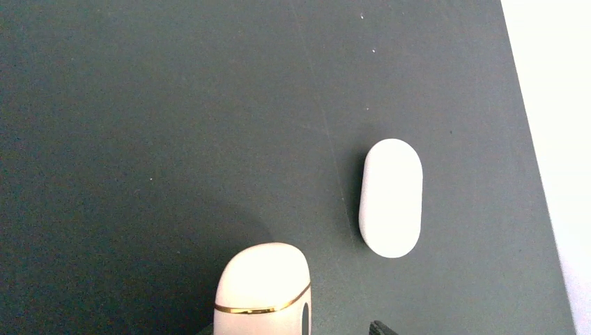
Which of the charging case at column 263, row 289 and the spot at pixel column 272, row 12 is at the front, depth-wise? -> charging case at column 263, row 289
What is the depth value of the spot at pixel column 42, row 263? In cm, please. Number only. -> 7.7
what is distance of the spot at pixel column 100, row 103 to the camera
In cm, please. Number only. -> 9.1
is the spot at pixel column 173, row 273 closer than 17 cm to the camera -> Yep.
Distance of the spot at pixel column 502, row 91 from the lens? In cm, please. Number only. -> 36.7
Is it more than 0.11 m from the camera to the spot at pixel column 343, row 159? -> Yep.
